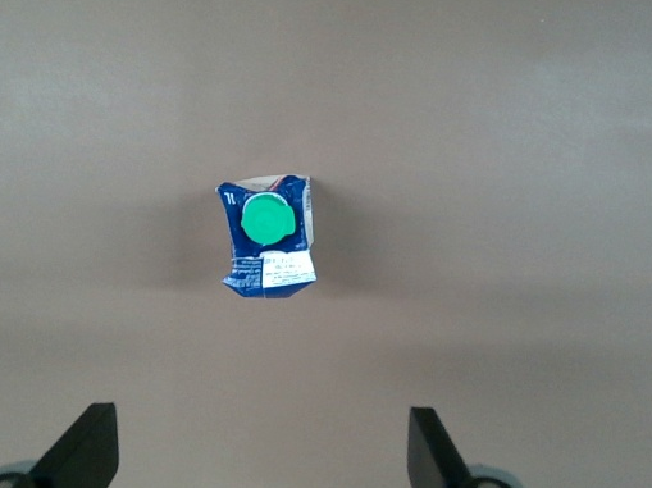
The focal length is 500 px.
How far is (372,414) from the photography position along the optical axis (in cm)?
55.0

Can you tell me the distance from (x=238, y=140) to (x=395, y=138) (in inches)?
6.25

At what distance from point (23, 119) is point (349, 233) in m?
0.354

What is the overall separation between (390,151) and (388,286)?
0.460 feet

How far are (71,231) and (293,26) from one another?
0.311 meters

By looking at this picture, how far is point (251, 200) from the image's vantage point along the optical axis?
314mm

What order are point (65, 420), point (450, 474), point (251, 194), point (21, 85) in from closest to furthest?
point (450, 474), point (251, 194), point (21, 85), point (65, 420)

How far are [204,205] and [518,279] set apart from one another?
33.9cm

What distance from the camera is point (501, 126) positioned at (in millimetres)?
511

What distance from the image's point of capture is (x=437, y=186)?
1.695 ft

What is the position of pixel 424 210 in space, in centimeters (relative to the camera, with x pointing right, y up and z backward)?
(10.2, 3.5, -52.0)

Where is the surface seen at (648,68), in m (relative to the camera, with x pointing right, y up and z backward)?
(0.324, 0.177, -0.510)

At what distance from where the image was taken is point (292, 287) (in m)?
0.324

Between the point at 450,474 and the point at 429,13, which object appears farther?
the point at 429,13

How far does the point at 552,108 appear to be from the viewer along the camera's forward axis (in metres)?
0.511

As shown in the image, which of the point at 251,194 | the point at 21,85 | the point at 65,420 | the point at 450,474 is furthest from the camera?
the point at 65,420

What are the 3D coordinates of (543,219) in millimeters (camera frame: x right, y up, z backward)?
(226, 26, -527)

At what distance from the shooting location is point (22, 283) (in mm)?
511

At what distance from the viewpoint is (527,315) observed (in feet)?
1.776

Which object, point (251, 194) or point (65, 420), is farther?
point (65, 420)

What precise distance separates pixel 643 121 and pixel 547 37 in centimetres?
13.2

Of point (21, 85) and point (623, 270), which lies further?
point (623, 270)

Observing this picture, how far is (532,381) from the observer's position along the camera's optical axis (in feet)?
1.814
